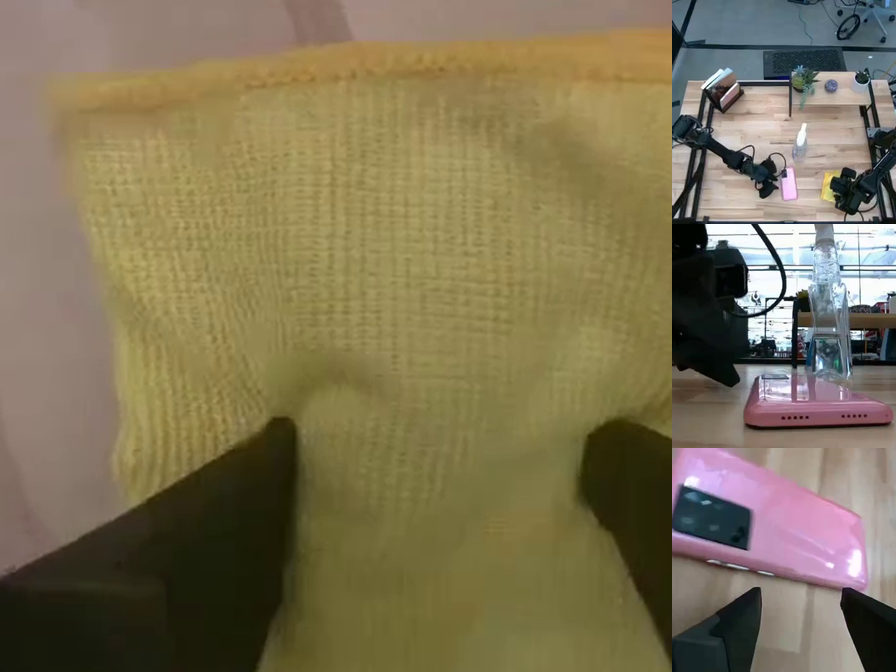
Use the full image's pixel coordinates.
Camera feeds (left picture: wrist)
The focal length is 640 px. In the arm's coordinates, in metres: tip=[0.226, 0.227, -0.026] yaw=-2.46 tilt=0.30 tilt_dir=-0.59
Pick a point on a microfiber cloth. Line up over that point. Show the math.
Microfiber cloth: at (550, 289)
Spot straight below the gripper: (455, 442)
Error right in the image ≈ 0.013 m
Error up in the image ≈ 0.026 m
Image right, in the arm's axes = (cos(yaw), sin(yaw)) = (cos(-2.46), sin(-2.46)) = (-0.777, -0.630)
Image up, in the arm's axes = (-sin(yaw), cos(yaw)) = (0.630, -0.777)
Move = error right × image right + error up × image up = 0.013 × (-0.777, -0.630) + 0.026 × (0.630, -0.777) = (0.006, -0.028) m
Goal = tip + move = (0.226, 0.227) + (0.006, -0.028) = (0.232, 0.199) m
Distance to move = √(0.006² + (-0.028)²) = 0.029 m
Lined up before the move (within 0.02 m)? 0.029 ≥ 0.02, so no
